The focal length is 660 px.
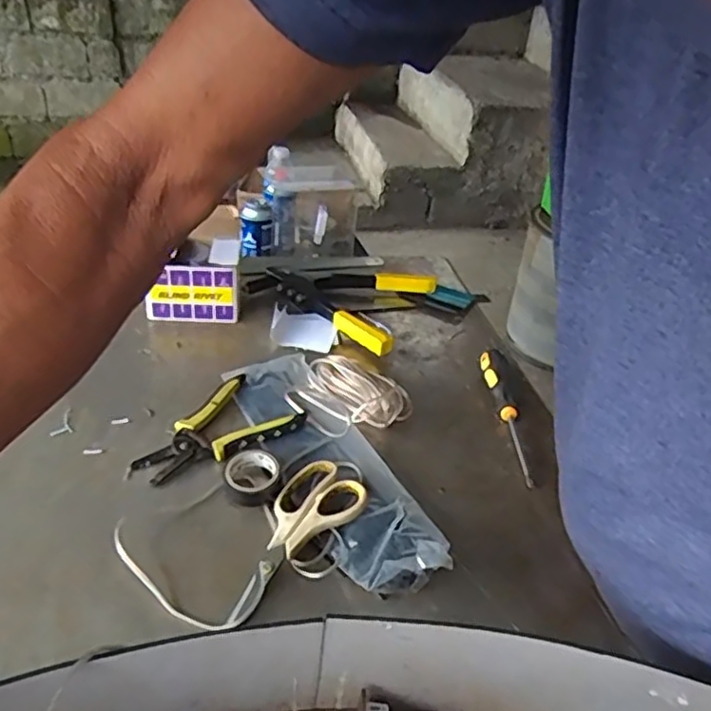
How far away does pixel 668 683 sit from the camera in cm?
32.4

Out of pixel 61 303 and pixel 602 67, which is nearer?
pixel 602 67

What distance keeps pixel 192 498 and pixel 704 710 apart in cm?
42.0

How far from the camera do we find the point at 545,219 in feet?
7.132

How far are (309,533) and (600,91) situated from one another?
0.408 m

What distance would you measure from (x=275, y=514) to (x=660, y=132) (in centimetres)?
44.6

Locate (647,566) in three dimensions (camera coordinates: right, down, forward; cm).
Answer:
(15.2, 11.0, 34.3)

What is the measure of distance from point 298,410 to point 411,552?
0.745 feet

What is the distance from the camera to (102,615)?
19.55 inches

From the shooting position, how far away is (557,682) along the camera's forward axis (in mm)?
344

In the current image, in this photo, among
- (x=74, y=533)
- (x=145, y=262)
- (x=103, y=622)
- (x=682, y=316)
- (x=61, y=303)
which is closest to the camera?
(x=682, y=316)

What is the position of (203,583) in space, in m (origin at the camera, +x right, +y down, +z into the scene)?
(-0.119, 0.179, 0.517)

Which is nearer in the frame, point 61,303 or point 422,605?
point 61,303

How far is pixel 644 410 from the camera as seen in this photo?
280 mm

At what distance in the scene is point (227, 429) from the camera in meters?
0.681

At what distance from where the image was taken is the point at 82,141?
296 millimetres

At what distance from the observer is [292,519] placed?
55.9cm

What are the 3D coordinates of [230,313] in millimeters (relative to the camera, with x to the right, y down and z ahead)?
(-160, -54, 843)

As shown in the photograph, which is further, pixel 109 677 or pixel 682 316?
pixel 109 677

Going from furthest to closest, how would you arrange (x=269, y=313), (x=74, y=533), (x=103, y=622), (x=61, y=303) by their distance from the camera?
1. (x=269, y=313)
2. (x=74, y=533)
3. (x=103, y=622)
4. (x=61, y=303)

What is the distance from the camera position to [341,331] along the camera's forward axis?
83.2 cm

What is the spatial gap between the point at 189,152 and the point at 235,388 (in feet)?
1.449

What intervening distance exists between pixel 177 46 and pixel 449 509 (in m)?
0.460
